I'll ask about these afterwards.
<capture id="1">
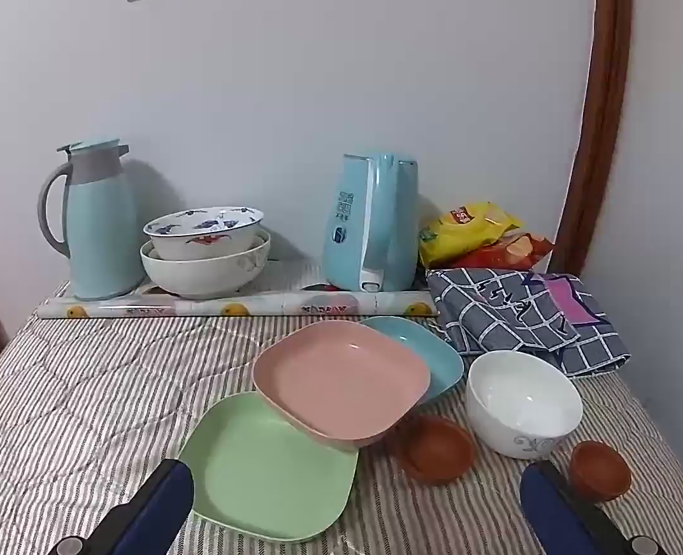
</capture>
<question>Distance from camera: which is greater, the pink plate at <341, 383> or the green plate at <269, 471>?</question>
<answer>The pink plate</answer>
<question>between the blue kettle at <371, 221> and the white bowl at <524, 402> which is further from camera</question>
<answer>The blue kettle</answer>
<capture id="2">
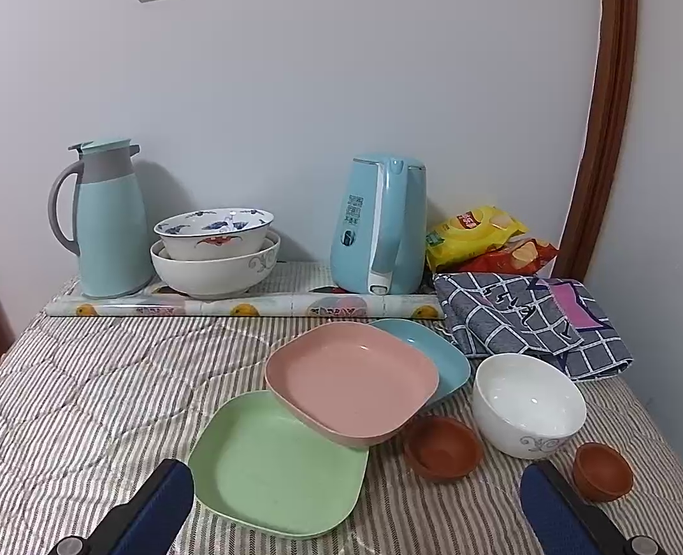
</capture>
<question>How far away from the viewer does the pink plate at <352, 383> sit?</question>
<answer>0.364 m</answer>
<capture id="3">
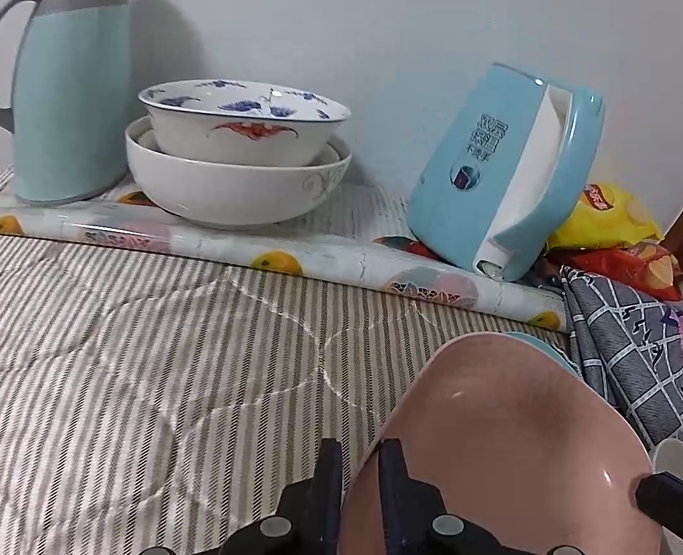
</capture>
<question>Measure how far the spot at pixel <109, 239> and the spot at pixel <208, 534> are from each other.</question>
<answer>0.223 m</answer>
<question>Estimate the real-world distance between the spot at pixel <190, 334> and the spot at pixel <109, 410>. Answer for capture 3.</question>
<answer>0.072 m</answer>
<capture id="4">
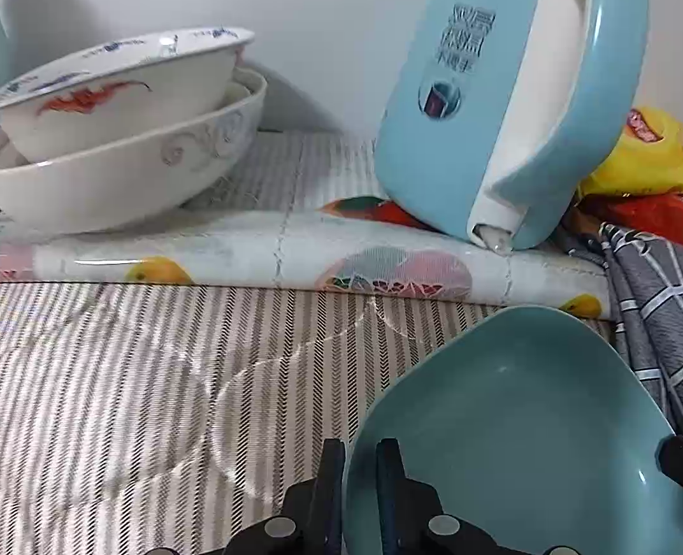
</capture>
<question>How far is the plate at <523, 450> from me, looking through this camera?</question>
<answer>0.131 m</answer>
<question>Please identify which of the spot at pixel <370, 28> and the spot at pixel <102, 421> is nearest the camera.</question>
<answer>The spot at pixel <102, 421></answer>
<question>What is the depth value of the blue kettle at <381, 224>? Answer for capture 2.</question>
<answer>0.479 m</answer>
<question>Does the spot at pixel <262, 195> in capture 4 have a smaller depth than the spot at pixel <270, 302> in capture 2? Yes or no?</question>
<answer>Yes</answer>
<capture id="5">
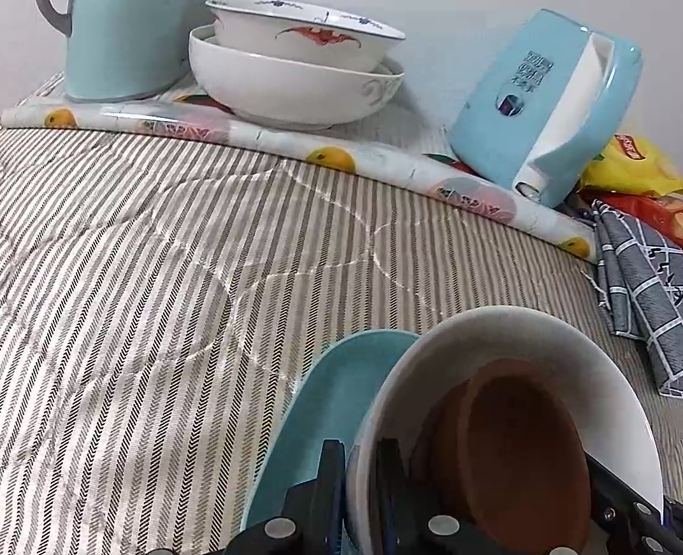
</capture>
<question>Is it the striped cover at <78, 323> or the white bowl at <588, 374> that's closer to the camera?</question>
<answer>The white bowl</answer>
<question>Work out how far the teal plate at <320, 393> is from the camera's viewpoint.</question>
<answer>0.145 m</answer>
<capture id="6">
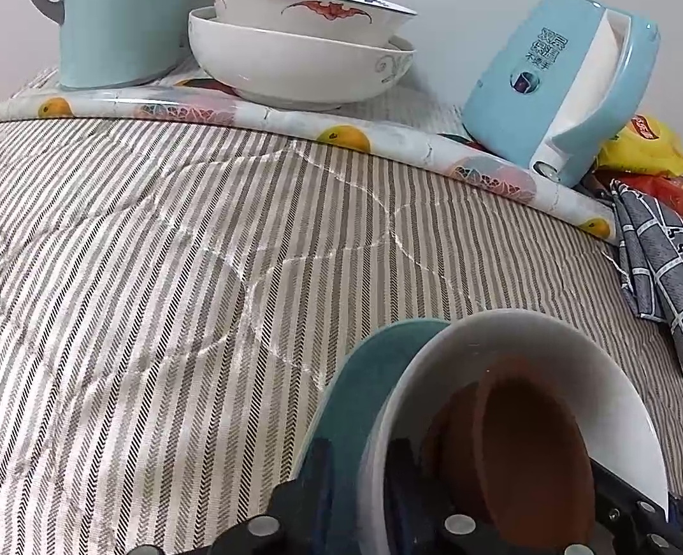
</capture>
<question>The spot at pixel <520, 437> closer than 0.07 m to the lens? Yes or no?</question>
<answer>No</answer>
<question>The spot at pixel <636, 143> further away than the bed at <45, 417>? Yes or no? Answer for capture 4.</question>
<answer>Yes</answer>
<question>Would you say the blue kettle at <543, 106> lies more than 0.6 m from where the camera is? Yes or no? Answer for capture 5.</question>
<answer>No</answer>
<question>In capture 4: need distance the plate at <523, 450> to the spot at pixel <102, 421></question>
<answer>0.183 m</answer>
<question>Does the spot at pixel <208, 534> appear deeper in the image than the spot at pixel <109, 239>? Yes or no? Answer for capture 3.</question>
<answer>No</answer>
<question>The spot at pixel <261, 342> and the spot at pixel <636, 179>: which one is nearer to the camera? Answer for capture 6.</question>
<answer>The spot at pixel <261, 342></answer>
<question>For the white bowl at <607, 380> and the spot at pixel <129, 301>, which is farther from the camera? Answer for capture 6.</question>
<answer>The spot at pixel <129, 301></answer>
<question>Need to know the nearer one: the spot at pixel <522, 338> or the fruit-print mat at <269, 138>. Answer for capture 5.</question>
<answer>The spot at pixel <522, 338></answer>
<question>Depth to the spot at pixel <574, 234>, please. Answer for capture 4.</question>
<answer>0.268 m</answer>
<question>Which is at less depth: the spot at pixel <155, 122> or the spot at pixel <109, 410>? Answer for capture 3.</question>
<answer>The spot at pixel <109, 410></answer>
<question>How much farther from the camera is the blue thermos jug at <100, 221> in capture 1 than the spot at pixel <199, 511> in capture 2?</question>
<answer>0.235 m</answer>
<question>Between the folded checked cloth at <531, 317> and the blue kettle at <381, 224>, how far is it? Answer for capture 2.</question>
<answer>0.243 m</answer>
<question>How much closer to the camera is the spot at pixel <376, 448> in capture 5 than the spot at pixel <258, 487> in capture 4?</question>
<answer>0.046 m</answer>
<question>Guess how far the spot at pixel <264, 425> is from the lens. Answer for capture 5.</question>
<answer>0.170 m</answer>
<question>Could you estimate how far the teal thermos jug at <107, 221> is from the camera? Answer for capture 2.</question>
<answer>0.500 m</answer>
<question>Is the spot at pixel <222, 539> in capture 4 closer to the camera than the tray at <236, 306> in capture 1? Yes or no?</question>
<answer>Yes</answer>
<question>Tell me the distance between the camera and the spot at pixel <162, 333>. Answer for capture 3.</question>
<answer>0.231 m</answer>
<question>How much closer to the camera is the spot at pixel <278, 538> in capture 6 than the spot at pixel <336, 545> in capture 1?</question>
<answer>0.174 m</answer>
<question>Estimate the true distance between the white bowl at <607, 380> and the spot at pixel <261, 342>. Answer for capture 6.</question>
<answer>0.150 m</answer>
